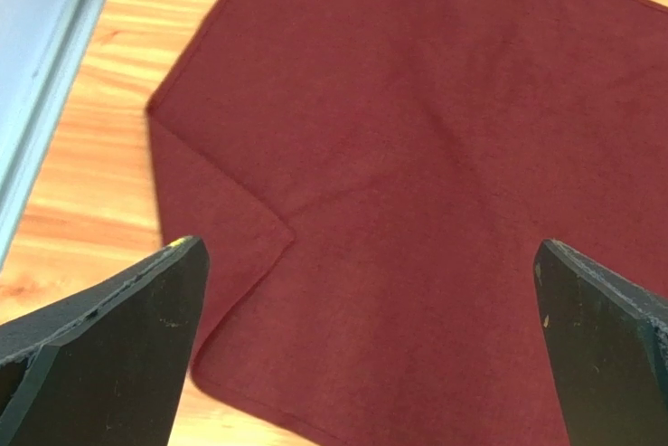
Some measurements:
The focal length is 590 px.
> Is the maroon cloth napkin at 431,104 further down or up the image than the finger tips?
Up.
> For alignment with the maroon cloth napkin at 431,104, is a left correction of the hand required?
No.
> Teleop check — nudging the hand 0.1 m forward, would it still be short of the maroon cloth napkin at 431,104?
Yes.
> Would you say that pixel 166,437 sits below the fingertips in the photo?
Yes.
